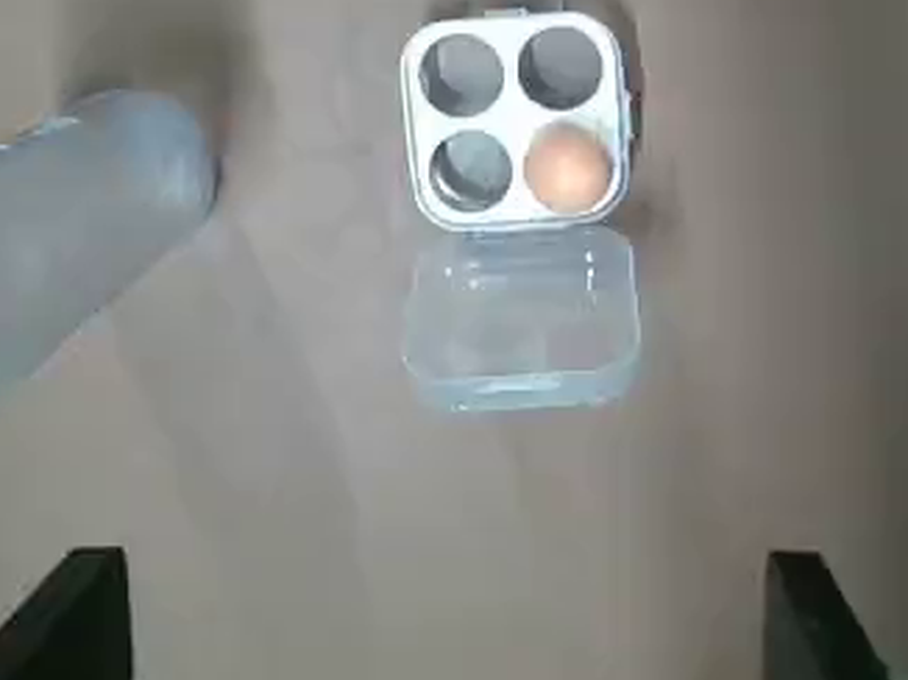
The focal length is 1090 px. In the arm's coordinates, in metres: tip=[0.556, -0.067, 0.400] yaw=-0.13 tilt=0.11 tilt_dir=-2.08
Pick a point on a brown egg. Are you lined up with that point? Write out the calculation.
Brown egg: pixel (566, 160)
Going straight down, the gripper lands at: (539, 144)
Error right in the image ≈ 0.013 m
Error up in the image ≈ -0.006 m
Image right, in the arm's axes = (cos(yaw), sin(yaw)) = (cos(-0.13), sin(-0.13)) = (0.992, -0.130)
Image up, in the arm's axes = (-sin(yaw), cos(yaw)) = (0.130, 0.992)
Move = error right × image right + error up × image up = 0.013 × (0.992, -0.130) + (-0.006) × (0.130, 0.992) = (0.012, -0.008) m
Goal = tip + move = (0.556, -0.067) + (0.012, -0.008) = (0.568, -0.075) m
Length of the move = √(0.012² + (-0.008)²) = 0.014 m
Lined up (within 0.02 m)? 0.014 < 0.02, so yes
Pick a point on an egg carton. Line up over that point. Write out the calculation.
Egg carton: pixel (491, 76)
Going straight down, the gripper lands at: (539, 144)
Error right in the image ≈ -0.023 m
Error up in the image ≈ 0.030 m
Image right, in the arm's axes = (cos(yaw), sin(yaw)) = (cos(-0.13), sin(-0.13)) = (0.992, -0.130)
Image up, in the arm's axes = (-sin(yaw), cos(yaw)) = (0.130, 0.992)
Move = error right × image right + error up × image up = -0.023 × (0.992, -0.130) + 0.030 × (0.130, 0.992) = (-0.019, 0.033) m
Goal = tip + move = (0.556, -0.067) + (-0.019, 0.033) = (0.537, -0.034) m
Length of the move = √((-0.019)² + 0.033²) = 0.038 m
Lined up to begin with (within 0.02 m)? 0.038 ≥ 0.02, so no
